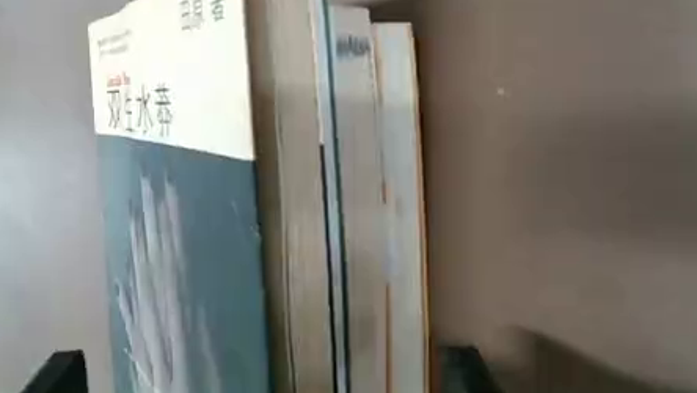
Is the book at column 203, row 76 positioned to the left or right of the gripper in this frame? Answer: Easy: left.
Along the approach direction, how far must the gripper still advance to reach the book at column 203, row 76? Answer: Around 0.012 m forward.
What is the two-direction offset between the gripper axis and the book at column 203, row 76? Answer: It's 0.018 m left and 0.070 m up in the gripper's frame.
